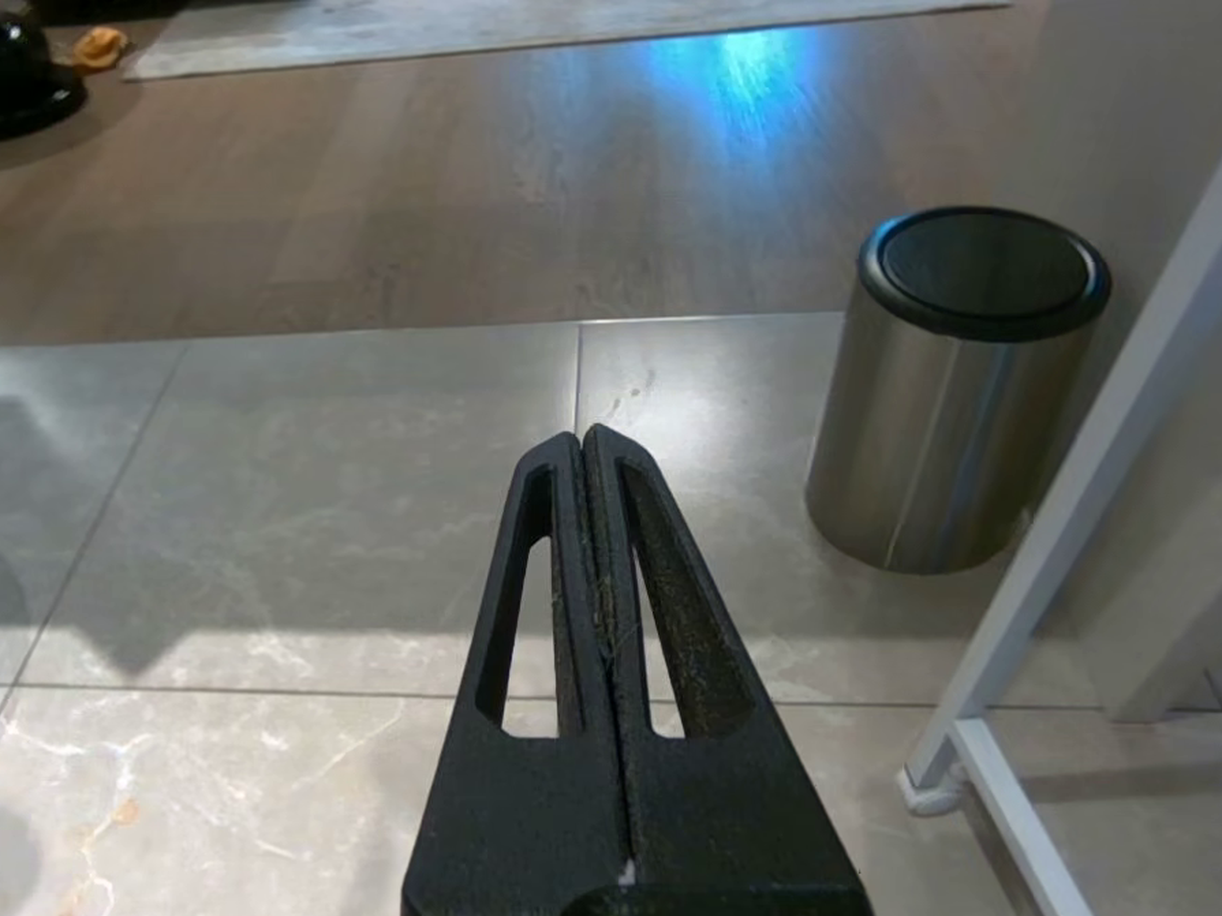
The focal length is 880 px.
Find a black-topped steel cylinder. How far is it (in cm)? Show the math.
Position in the image: (979, 277)
Opposite edges: (882, 568), (1006, 211)
Span in pixels = sqrt((1006 - 882)**2 + (568 - 211)**2) = 378 px
True span ~ 35.9 cm
Depth = focal length * true span / span in pixels = 880 * 35.9 / 378 = 83.6 cm
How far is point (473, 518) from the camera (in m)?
1.02
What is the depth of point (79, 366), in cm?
129.0
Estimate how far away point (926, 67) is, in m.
1.62
